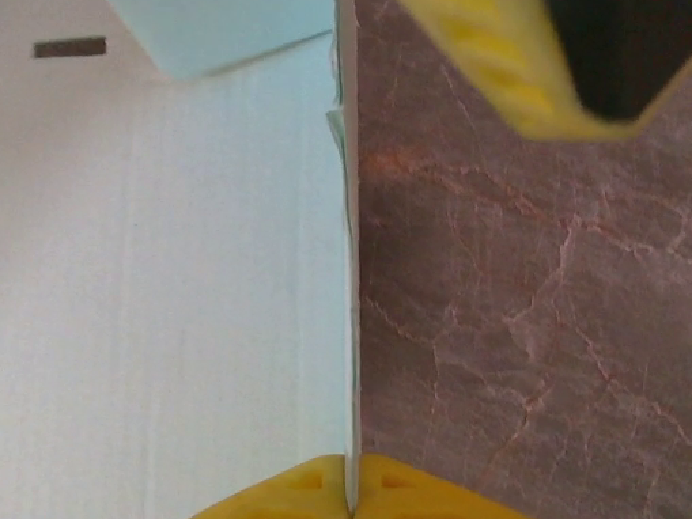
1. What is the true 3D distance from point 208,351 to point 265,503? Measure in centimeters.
5.3 centimeters
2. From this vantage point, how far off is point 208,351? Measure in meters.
0.120 meters
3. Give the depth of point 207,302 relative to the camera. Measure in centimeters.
12.3 centimeters
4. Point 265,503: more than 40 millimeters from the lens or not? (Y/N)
Y
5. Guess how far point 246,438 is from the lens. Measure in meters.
0.115 meters
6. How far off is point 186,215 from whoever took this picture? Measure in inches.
5.0 inches
